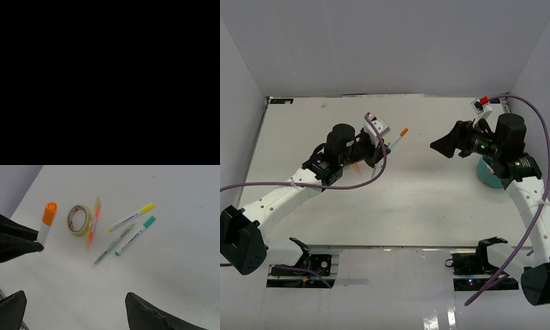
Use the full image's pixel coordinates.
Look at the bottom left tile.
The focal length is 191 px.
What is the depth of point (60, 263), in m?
0.565
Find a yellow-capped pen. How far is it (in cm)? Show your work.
Location: (131, 216)
Endpoints: (109, 229), (153, 204)
Size in the image = √((153 − 109)² + (229 − 204)²) = 51 px
Actual size ≈ 12.1 cm
Depth = focal length × actual size ÷ size in the image = 191 × 12.1 ÷ 51 = 45.3 cm
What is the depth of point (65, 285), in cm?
52.9
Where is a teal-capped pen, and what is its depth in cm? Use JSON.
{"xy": [136, 235], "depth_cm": 44.8}
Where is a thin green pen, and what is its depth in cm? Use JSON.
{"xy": [113, 245], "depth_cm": 47.5}
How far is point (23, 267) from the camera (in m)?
0.654
